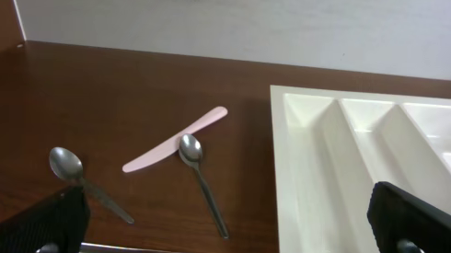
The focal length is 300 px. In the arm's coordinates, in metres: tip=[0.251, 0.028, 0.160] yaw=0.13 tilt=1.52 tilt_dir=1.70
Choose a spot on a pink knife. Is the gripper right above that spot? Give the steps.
Pink knife: pixel (161, 152)
Spot straight below the gripper: below the picture
Gap right in the picture ≈ -0.077 m
Gap up in the picture ≈ 0.217 m
Picture right, in the arm's axes = (cos(yaw), sin(yaw)) = (cos(0.13), sin(0.13)) = (0.992, 0.130)
Picture up, in the arm's axes = (-sin(yaw), cos(yaw)) = (-0.130, 0.992)
Move = gap right × picture right + gap up × picture up = -0.077 × (0.992, 0.130) + 0.217 × (-0.130, 0.992) = (-0.105, 0.205) m
Target = tip + move = (0.251, 0.028) + (-0.105, 0.205) = (0.146, 0.233) m
Distance to move = √((-0.105)² + 0.205²) = 0.230 m
Lined up (within 0.02 m)? 0.230 ≥ 0.02, so no
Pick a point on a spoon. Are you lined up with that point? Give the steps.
Spoon: pixel (65, 162)
Spot straight below the gripper: below the picture
Gap right in the picture ≈ -0.171 m
Gap up in the picture ≈ 0.177 m
Picture right, in the arm's axes = (cos(yaw), sin(yaw)) = (cos(0.13), sin(0.13)) = (0.992, 0.130)
Picture up, in the arm's axes = (-sin(yaw), cos(yaw)) = (-0.130, 0.992)
Move = gap right × picture right + gap up × picture up = -0.171 × (0.992, 0.130) + 0.177 × (-0.130, 0.992) = (-0.193, 0.153) m
Target = tip + move = (0.251, 0.028) + (-0.193, 0.153) = (0.058, 0.181) m
Distance to move = √((-0.193)² + 0.153²) = 0.246 m
Lined up (within 0.02 m)? 0.246 ≥ 0.02, so no
